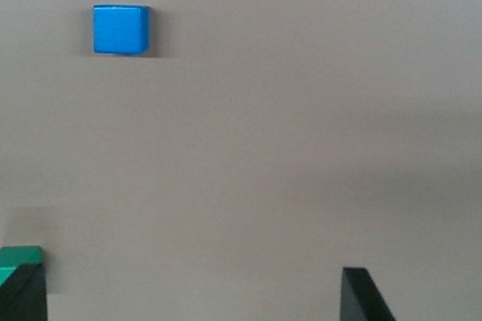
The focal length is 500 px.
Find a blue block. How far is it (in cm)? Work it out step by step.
Location: (120, 26)
Endpoints: (94, 29), (148, 29)
Size in the image = 148 − 94 = 54 px
True size ≈ 5.6 cm
Depth = focal length × true size ÷ size in the image = 500 × 5.6 ÷ 54 = 51.9 cm
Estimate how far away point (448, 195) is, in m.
0.61
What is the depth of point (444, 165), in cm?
59.9
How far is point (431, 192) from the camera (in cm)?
60.6
